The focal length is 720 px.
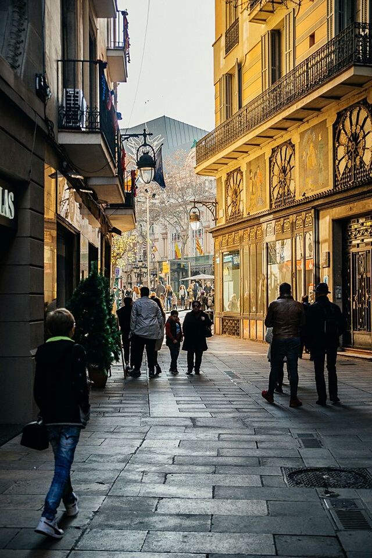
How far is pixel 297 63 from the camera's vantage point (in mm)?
20953

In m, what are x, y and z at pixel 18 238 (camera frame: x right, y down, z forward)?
(-2.14, -0.52, 9.13)

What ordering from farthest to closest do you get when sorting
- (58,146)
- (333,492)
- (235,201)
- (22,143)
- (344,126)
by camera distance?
(235,201) → (344,126) → (58,146) → (22,143) → (333,492)

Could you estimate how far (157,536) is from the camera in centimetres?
472

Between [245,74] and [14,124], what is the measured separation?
1864cm

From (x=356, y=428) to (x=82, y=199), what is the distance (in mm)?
8767

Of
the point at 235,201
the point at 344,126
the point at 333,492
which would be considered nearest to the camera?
the point at 333,492

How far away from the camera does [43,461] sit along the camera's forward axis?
6996mm

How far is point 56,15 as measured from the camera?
450 inches

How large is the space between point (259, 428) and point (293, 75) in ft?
45.6

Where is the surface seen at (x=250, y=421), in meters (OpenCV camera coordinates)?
(0.83, 1.82, 9.14)

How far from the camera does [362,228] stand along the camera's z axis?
1762 centimetres

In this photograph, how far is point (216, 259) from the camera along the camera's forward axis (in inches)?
1163

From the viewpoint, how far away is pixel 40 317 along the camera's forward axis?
383 inches

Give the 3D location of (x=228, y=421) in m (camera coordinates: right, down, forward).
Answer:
(0.54, 1.82, 9.19)

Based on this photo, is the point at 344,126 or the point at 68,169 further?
the point at 344,126

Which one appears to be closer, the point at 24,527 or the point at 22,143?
the point at 24,527

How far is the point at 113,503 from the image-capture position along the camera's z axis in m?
5.52

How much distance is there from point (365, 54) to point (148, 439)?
38.0ft

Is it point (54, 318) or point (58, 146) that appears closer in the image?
point (54, 318)

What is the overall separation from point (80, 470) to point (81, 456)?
0.58 m

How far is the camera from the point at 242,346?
23000mm

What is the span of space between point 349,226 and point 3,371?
38.3 feet
